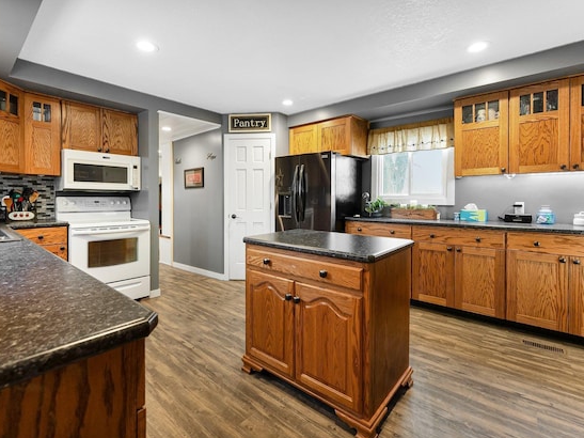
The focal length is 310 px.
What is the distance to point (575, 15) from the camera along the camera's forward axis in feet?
7.08

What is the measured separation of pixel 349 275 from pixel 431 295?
2.10 meters

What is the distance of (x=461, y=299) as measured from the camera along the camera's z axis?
3.07 m

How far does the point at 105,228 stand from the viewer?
124 inches

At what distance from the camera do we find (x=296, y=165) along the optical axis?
160 inches

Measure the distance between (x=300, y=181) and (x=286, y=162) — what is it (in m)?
0.38

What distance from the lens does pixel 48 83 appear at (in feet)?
9.36

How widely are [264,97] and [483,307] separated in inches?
127

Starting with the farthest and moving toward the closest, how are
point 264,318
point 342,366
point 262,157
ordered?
point 262,157 > point 264,318 > point 342,366

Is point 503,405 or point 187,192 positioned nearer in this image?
point 503,405

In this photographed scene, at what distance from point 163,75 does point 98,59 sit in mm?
559

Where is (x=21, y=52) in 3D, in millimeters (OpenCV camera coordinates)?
(-2248, -1381, 2557)

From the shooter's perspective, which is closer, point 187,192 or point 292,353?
point 292,353

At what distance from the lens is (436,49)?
2619 millimetres

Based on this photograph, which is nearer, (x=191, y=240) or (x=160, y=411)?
(x=160, y=411)

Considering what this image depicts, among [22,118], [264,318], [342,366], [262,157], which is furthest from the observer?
[262,157]

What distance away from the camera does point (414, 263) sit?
3.37m

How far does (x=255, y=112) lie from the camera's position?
440 cm

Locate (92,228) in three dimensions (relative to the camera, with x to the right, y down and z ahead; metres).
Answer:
(-1.98, 0.09, 3.07)

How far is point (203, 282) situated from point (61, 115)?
2.56m

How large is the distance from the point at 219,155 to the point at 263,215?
108 cm

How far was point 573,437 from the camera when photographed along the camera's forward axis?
1.56 meters

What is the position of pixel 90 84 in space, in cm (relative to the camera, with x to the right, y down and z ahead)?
(-204, -136, 313)
